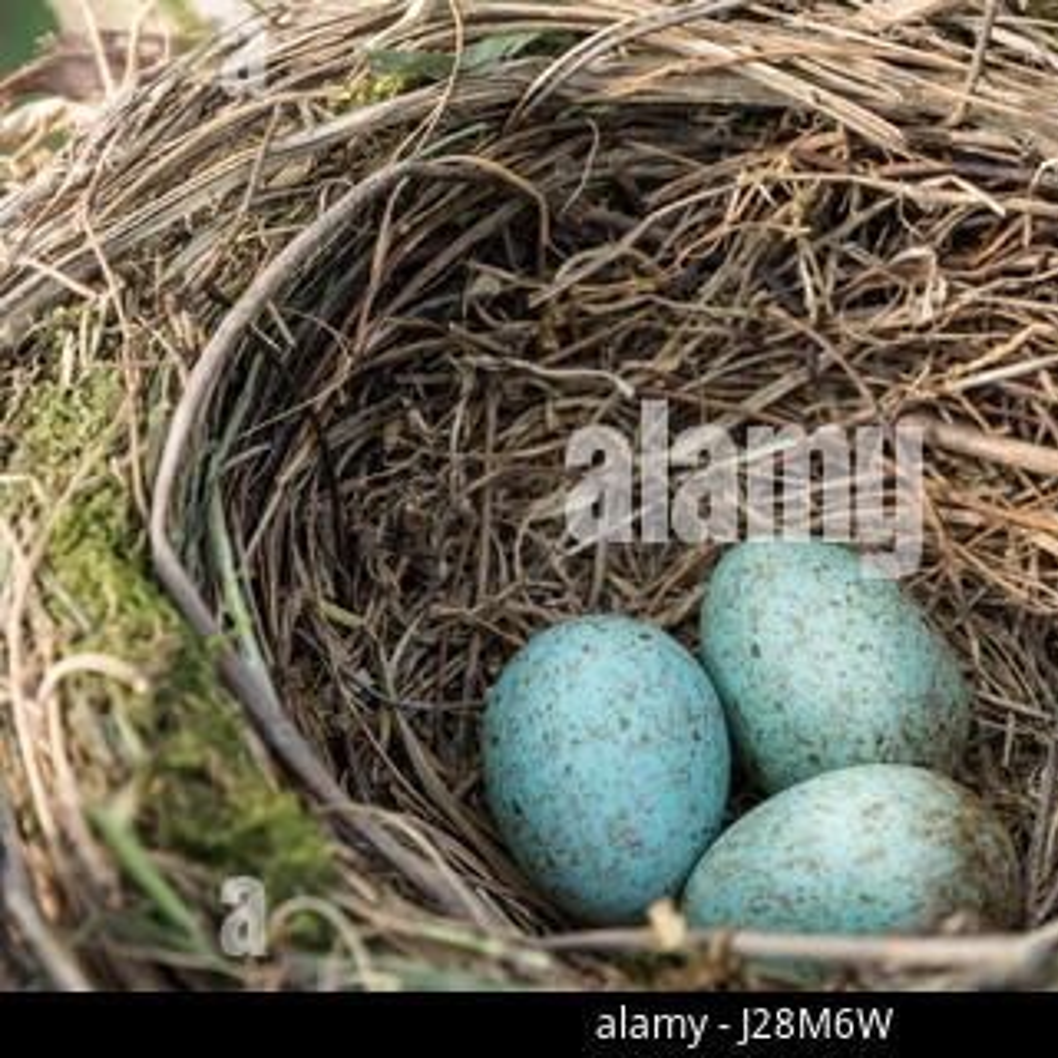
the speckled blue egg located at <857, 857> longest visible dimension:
0.03 metres.
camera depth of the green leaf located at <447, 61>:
0.21 metres.
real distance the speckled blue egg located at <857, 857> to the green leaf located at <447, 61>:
0.09 metres.
